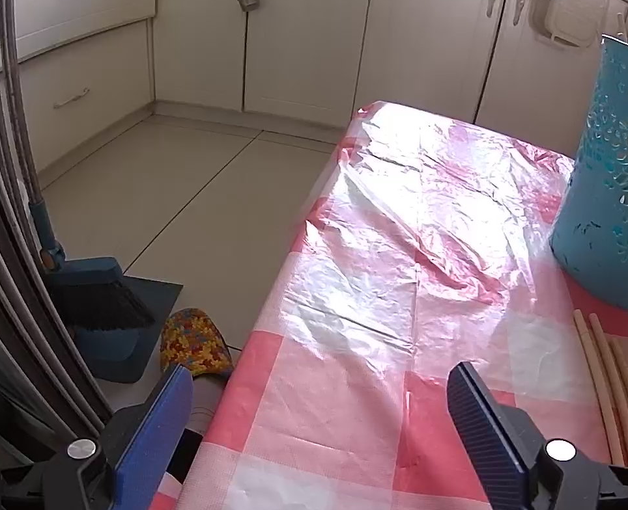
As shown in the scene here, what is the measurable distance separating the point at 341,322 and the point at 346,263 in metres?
0.043

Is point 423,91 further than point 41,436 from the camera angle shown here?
Yes

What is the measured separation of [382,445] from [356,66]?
1161 millimetres

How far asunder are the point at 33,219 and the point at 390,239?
1.469 ft

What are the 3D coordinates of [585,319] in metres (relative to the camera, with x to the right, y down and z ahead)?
(0.170, 0.039, 0.208)

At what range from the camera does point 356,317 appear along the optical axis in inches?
7.43

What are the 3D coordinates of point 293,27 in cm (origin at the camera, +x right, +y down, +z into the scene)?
(-6.3, -68.7, 107.2)

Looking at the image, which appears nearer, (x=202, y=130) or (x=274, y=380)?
(x=274, y=380)

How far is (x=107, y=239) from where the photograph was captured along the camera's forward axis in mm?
859

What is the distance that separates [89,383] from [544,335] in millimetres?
449

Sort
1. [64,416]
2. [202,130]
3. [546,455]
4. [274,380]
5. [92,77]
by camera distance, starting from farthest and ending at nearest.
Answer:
[202,130]
[92,77]
[64,416]
[274,380]
[546,455]

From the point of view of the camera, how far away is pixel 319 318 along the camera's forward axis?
0.609 feet

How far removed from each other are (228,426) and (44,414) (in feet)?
1.103

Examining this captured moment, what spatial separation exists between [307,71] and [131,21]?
60.3cm

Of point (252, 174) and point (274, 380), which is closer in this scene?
point (274, 380)

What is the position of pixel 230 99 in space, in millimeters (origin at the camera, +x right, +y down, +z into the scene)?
(-287, -533, 1286)

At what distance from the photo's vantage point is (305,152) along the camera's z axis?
125.4 cm

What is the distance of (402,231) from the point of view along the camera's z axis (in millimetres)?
247

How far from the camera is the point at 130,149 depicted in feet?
3.878

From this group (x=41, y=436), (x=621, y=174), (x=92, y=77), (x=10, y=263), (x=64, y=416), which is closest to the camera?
(x=621, y=174)

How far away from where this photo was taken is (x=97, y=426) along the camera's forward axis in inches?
16.29

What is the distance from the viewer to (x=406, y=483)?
0.127 meters

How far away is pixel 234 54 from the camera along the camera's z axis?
1.171m
